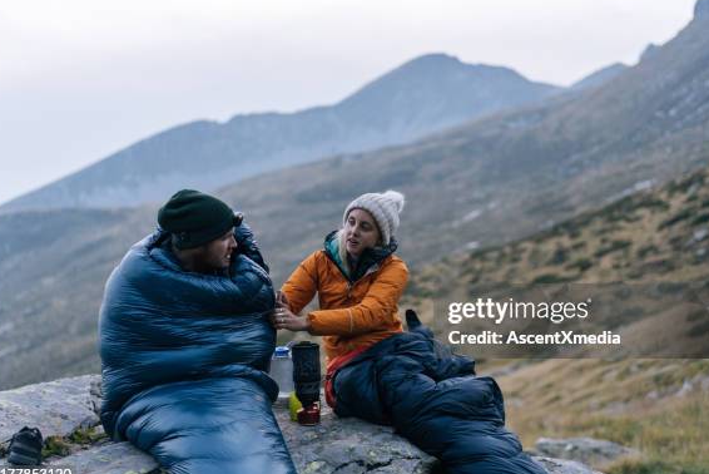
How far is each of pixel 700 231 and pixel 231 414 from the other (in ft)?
112

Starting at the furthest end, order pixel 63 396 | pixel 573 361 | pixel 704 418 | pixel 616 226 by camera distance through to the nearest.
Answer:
pixel 616 226, pixel 573 361, pixel 704 418, pixel 63 396

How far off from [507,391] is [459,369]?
17409 mm

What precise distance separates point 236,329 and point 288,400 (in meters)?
1.26

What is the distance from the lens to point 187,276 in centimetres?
545

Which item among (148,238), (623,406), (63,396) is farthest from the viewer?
(623,406)

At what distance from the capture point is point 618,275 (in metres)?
35.4

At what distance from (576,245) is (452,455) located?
41.4 metres

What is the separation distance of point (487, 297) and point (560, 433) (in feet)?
81.8

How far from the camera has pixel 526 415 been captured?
19.1 meters

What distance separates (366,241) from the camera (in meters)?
6.08

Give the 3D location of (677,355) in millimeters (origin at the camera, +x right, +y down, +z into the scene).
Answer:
(8114, 2979, 19543)

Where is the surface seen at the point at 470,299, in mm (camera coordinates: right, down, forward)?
(6321, 3385, 42521)

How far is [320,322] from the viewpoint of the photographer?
19.0 ft

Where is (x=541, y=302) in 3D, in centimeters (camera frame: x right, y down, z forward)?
(724, 254, 3009)

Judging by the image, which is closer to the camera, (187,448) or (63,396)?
(187,448)

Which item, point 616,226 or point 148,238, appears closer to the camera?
point 148,238

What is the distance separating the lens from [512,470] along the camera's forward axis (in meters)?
5.52

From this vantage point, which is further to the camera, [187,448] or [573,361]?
[573,361]

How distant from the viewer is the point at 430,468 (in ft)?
18.9

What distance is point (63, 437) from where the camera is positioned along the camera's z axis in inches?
239

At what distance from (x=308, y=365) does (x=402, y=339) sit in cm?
77

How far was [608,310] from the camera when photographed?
2758 centimetres
